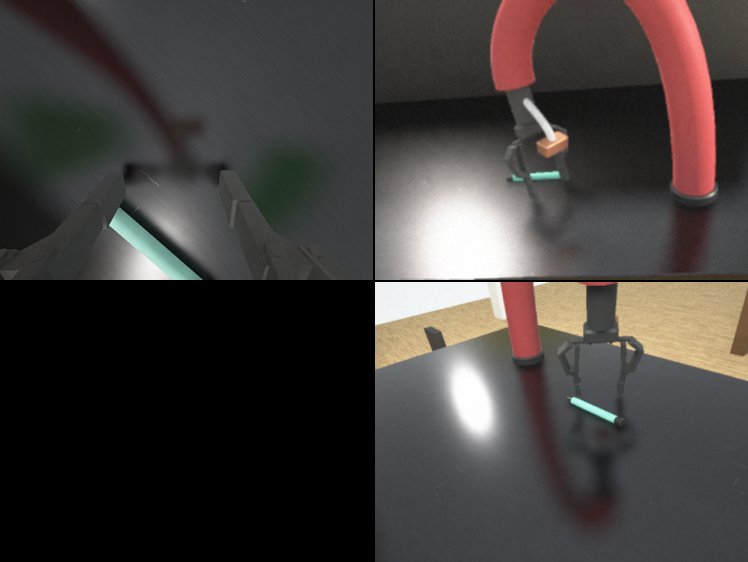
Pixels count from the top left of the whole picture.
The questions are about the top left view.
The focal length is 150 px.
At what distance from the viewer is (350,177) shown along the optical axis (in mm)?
124

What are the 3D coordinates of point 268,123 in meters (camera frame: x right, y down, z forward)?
(0.067, -0.013, 0.121)

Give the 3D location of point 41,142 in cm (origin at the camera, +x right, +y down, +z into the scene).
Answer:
(-12.1, 0.2, 12.5)

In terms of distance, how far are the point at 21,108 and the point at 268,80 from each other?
7.93 inches

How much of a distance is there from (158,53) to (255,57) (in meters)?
0.076

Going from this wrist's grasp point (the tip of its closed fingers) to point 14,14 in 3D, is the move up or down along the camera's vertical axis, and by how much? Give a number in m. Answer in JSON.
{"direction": "up", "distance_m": 0.131}

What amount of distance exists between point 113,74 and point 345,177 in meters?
0.208

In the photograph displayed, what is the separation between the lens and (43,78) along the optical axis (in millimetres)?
120

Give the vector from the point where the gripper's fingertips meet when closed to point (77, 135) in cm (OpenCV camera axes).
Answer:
(-7.9, -3.6, 0.8)

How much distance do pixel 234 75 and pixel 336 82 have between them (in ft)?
0.265

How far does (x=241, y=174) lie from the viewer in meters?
0.125

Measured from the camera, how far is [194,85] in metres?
0.119

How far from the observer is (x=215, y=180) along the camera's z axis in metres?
0.126

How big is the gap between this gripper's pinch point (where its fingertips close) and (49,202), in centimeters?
11.1

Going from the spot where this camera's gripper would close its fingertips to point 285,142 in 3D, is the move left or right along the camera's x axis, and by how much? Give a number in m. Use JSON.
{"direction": "right", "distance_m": 0.093}

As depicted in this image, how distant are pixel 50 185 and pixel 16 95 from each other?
79 millimetres

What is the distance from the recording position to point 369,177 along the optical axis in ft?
0.407

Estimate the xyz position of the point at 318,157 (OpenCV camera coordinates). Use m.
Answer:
(0.109, 0.015, 0.123)

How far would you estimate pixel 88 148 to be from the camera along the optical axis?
12.5 cm

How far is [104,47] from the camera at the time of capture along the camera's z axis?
0.118 m

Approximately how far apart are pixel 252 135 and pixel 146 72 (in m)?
0.099

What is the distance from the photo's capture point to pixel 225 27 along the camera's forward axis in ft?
0.378
